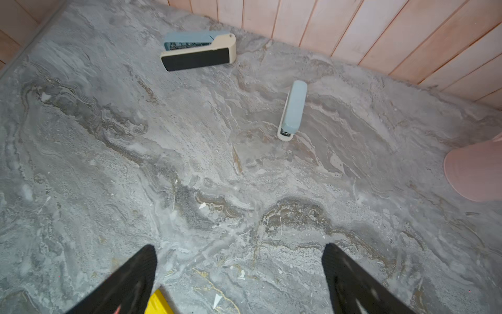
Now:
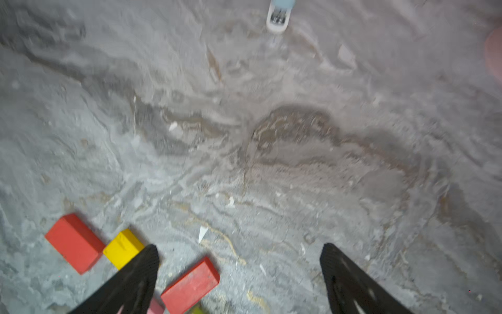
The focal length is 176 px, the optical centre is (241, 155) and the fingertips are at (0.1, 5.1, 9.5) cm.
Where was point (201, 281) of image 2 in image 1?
out of view
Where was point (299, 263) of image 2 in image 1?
out of view
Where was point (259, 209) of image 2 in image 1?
[264, 284]
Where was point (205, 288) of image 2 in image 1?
out of view
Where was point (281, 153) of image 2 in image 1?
[284, 237]
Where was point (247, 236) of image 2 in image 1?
[253, 307]
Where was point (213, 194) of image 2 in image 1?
[228, 266]
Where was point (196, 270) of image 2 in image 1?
out of view
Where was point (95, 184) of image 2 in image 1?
[138, 248]
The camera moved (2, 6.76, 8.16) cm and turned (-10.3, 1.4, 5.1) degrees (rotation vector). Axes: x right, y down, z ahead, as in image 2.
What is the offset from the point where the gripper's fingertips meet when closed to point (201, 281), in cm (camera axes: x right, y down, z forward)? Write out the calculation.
Match in image 1: out of view, so can't triangulate
Estimated depth ≈ 19.9 cm
Right of the camera ≈ -4.4 cm
Down from the camera ≈ 13.4 cm
From the fingertips = (right, down, depth) − fingertips = (-4.4, 13.4, 19.9) − (0.1, 5.1, 9.5) = (-4.5, 8.3, 10.4) cm
Between the fingers? no
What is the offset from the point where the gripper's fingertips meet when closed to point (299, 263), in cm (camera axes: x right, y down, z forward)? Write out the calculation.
Match in image 1: out of view, so can't triangulate
Estimated depth ≈ 21.5 cm
Right of the camera ≈ 7.2 cm
Down from the camera ≈ 12.3 cm
From the fingertips = (right, down, depth) − fingertips = (7.2, 12.3, 21.5) − (0.1, 5.1, 9.5) = (7.1, 7.2, 12.0) cm
Between the fingers? no
